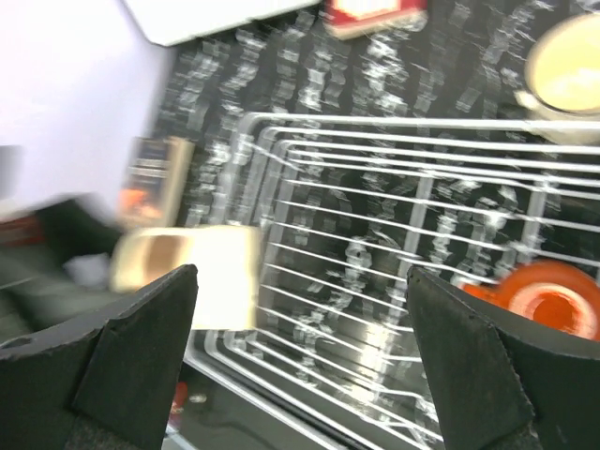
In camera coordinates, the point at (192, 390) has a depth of 0.569 metres.
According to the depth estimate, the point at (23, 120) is 0.622 metres from the camera.
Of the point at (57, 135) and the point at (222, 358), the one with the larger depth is the point at (57, 135).
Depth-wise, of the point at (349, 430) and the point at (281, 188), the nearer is the point at (349, 430).
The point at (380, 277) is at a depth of 0.446 metres.
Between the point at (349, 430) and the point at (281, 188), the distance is 0.334 metres.
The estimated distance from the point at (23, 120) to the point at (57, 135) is 0.054 metres.
